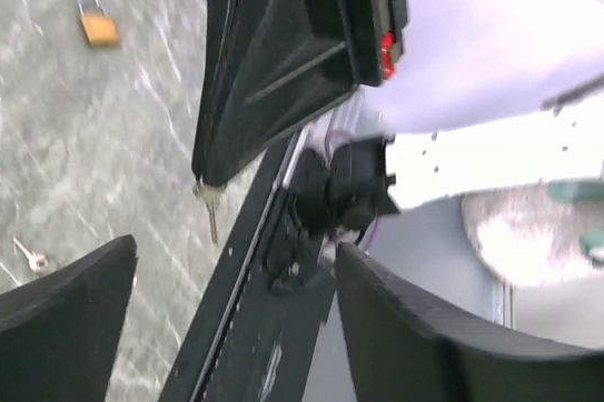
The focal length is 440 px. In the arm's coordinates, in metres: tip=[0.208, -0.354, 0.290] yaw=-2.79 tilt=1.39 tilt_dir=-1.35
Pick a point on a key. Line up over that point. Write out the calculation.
Key: at (37, 261)
Spot straight below the gripper: (49, 341)
Gap right in the picture ≈ -0.023 m
Gap up in the picture ≈ 0.061 m
Picture right, in the arm's axes = (cos(yaw), sin(yaw)) = (cos(-2.79), sin(-2.79)) = (-0.939, -0.344)
Picture up, in the arm's axes = (-sin(yaw), cos(yaw)) = (0.344, -0.939)
Move = gap right · picture right + gap up · picture up = -0.023 · (-0.939, -0.344) + 0.061 · (0.344, -0.939) = (0.043, -0.049) m
Target = tip + move = (0.208, -0.354) + (0.043, -0.049) = (0.251, -0.403) m
Distance to move = √(0.043² + (-0.049)²) = 0.065 m
Already lined up (within 0.02 m)? 0.065 ≥ 0.02, so no
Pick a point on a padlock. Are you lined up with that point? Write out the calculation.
Padlock: at (99, 26)
Spot straight below the gripper: (49, 341)
Gap right in the picture ≈ -0.023 m, after correcting for the viewing angle (in raw pixels, the point is right of the landing spot)
Gap up in the picture ≈ 0.316 m
Picture right, in the arm's axes = (cos(yaw), sin(yaw)) = (cos(-2.79), sin(-2.79)) = (-0.939, -0.344)
Picture up, in the arm's axes = (-sin(yaw), cos(yaw)) = (0.344, -0.939)
Move = gap right · picture right + gap up · picture up = -0.023 · (-0.939, -0.344) + 0.316 · (0.344, -0.939) = (0.130, -0.289) m
Target = tip + move = (0.208, -0.354) + (0.130, -0.289) = (0.338, -0.643) m
Distance to move = √(0.130² + (-0.289)²) = 0.317 m
Lined up (within 0.02 m)? 0.317 ≥ 0.02, so no
